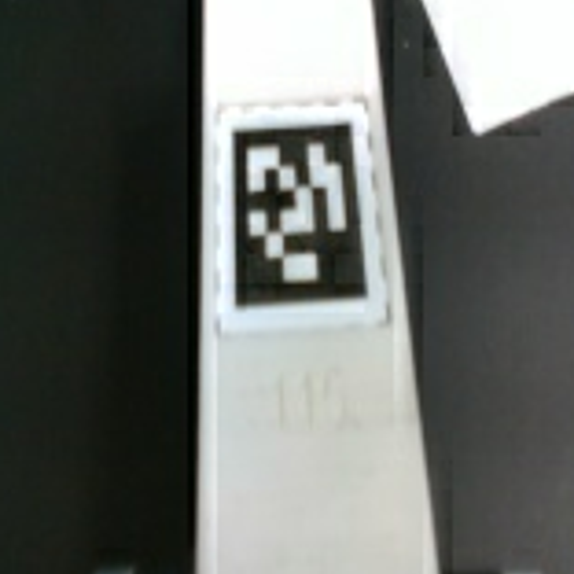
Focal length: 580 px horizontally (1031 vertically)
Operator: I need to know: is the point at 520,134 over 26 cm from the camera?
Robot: No
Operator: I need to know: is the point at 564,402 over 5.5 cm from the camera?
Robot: Yes
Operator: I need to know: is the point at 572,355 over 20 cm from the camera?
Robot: No
